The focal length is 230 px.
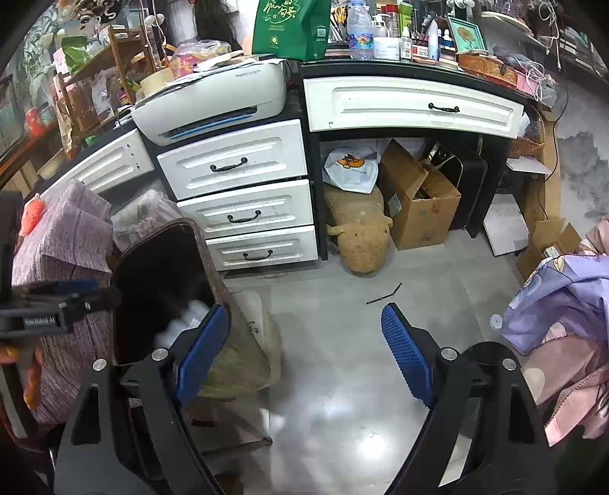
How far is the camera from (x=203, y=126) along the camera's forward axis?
1.676ft

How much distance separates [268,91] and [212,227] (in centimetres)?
49.3

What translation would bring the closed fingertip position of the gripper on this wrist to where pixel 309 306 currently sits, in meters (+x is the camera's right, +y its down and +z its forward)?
(0.014, 0.187, 0.735)

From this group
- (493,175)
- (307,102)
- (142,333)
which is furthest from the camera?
(493,175)

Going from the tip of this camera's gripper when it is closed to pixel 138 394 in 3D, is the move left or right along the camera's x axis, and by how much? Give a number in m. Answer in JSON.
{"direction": "left", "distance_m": 0.063}

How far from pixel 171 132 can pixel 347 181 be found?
2.057 ft

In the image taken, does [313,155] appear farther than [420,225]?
No

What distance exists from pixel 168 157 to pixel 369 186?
0.703m

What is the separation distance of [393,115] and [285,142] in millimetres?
307

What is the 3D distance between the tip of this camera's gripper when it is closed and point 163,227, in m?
0.413

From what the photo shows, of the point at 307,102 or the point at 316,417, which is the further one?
the point at 316,417

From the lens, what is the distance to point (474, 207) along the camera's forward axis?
895mm

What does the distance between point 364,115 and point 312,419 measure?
35.43 inches

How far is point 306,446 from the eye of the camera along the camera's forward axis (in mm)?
525

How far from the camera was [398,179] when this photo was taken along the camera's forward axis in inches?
33.06

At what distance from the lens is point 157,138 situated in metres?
0.516

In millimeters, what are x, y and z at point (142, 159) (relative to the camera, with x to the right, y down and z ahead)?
(-497, -267, 550)

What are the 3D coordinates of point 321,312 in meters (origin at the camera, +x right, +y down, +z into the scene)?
(0.058, 0.242, 0.842)

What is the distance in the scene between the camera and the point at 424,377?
6.5 centimetres

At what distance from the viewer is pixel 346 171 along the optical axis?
2.746 ft

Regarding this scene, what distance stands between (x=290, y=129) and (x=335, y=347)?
69.2cm

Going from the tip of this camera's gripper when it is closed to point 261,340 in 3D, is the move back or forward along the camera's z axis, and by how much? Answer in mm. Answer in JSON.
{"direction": "forward", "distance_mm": 450}

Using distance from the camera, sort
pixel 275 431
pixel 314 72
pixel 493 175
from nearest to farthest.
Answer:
pixel 314 72, pixel 275 431, pixel 493 175

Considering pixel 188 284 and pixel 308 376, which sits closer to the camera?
pixel 188 284

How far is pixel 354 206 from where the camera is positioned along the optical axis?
843 millimetres

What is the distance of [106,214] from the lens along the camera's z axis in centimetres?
38.3

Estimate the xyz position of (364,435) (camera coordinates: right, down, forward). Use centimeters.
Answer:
(18.1, 57.4, 52.9)
